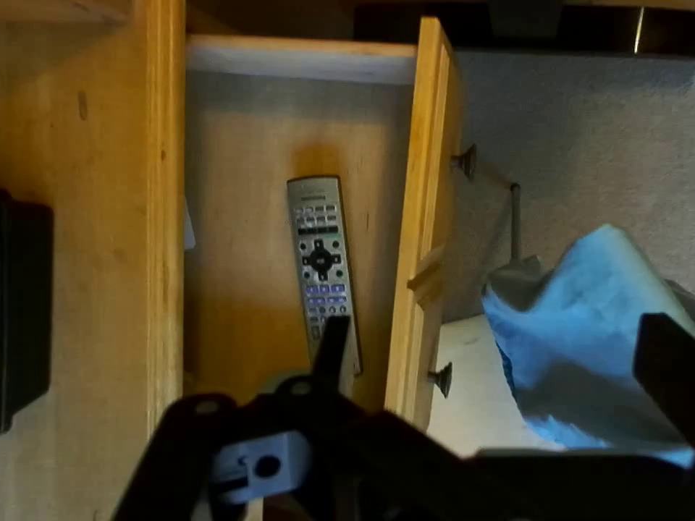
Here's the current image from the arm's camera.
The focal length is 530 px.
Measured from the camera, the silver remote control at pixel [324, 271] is 517 mm away.
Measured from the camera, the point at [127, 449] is 428 mm away.
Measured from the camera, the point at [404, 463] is 84 mm away.
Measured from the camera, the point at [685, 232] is 925 mm away.
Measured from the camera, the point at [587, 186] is 962 mm away.
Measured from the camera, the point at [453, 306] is 1072 mm away.
